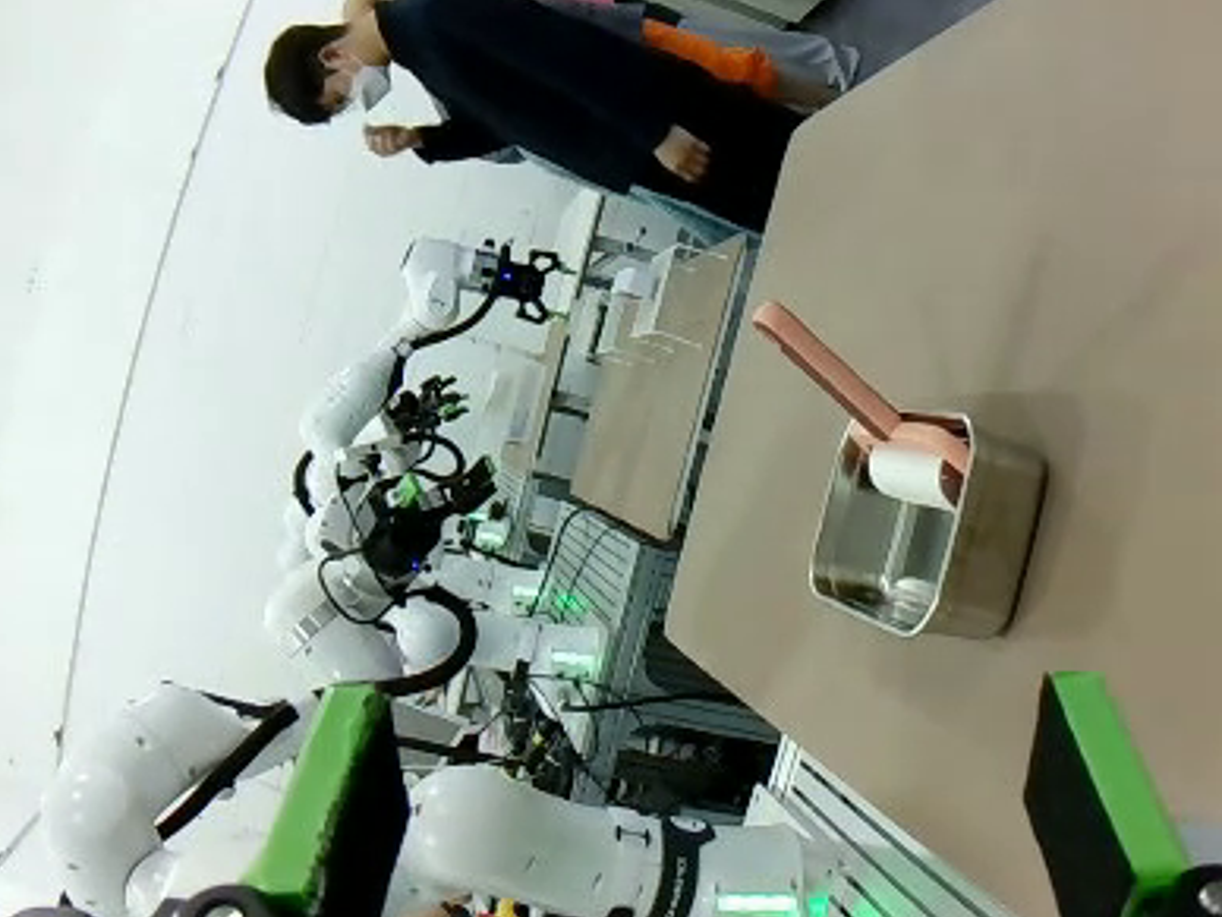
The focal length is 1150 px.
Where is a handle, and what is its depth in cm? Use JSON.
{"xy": [823, 363], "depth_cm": 65.3}
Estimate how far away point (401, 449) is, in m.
1.21
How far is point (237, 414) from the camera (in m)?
3.81
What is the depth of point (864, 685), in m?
0.76
